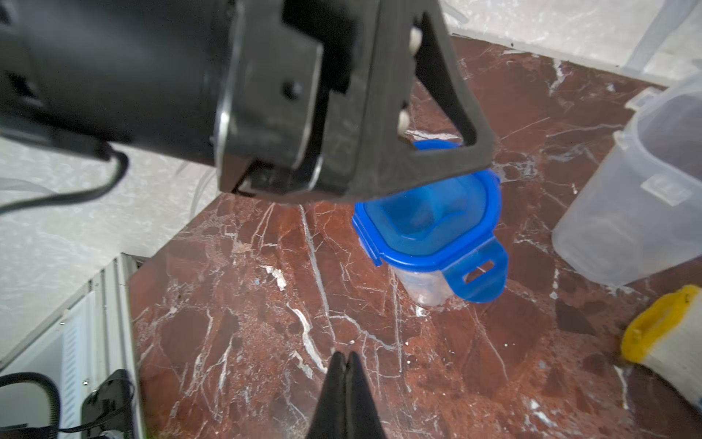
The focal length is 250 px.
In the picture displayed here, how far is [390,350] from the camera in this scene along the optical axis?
0.832 ft

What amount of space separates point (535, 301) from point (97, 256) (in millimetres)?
682

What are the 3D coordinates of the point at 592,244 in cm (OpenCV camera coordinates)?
(19.4, 1.7, 19.1)

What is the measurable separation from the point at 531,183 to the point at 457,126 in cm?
24.6

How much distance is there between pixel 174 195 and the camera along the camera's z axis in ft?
1.571

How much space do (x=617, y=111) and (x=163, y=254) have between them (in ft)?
2.218

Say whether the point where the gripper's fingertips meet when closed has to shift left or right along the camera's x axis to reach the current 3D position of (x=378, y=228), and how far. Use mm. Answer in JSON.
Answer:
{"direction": "right", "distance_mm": 22}

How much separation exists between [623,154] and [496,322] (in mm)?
157

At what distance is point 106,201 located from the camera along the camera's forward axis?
42.2 cm

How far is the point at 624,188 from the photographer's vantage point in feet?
0.479

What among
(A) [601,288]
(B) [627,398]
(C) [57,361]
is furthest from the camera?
(C) [57,361]

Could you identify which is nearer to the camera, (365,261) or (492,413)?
(492,413)

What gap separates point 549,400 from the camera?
0.200m

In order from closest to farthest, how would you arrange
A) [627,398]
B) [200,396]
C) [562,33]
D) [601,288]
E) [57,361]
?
1. [627,398]
2. [601,288]
3. [200,396]
4. [562,33]
5. [57,361]

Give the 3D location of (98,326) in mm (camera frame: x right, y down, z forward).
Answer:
(-412, 165, 414)

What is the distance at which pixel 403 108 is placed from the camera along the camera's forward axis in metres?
0.065

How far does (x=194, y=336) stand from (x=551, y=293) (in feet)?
1.394

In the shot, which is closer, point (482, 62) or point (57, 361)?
point (482, 62)

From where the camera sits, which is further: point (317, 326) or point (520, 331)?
point (317, 326)

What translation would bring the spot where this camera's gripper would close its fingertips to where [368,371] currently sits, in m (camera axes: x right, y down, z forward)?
(0.025, 0.093, 0.157)

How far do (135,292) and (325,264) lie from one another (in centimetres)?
35.4

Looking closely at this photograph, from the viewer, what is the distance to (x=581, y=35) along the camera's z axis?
334 mm

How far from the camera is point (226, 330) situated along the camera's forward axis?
0.330 meters

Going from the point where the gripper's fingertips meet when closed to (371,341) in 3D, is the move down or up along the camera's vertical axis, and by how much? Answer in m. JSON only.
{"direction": "down", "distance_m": 0.069}

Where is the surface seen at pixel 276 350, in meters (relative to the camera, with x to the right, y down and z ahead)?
(-0.079, 0.144, 0.295)

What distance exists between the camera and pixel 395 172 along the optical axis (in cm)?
6.2

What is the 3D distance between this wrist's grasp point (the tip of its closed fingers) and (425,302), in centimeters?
17.7
